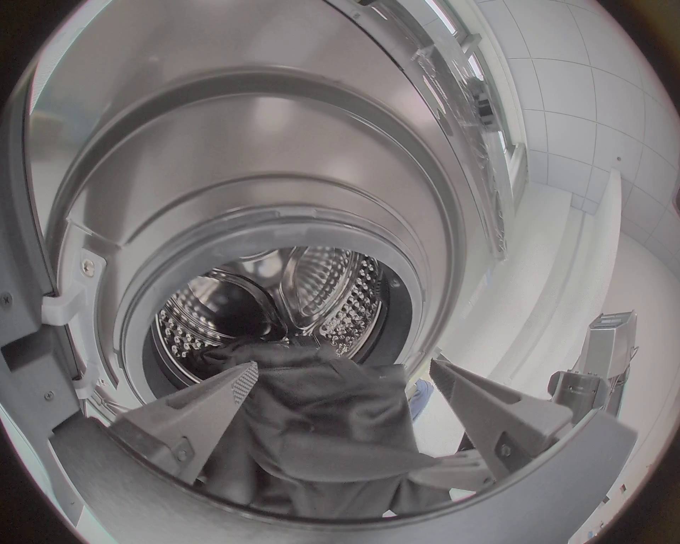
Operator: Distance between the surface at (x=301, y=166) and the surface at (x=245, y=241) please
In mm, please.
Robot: Approximately 51 millimetres.
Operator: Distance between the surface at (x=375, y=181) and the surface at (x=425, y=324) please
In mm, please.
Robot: Approximately 209 millimetres.
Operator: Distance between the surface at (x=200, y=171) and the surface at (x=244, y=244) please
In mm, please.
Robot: Approximately 44 millimetres.
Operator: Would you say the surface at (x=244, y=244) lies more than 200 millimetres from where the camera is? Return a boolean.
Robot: False
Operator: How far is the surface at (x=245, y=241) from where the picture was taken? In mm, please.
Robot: Approximately 89 millimetres.
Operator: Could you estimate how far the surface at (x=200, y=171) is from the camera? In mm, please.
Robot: Approximately 69 millimetres.
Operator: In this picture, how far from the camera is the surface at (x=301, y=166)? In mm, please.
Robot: Approximately 92 millimetres.
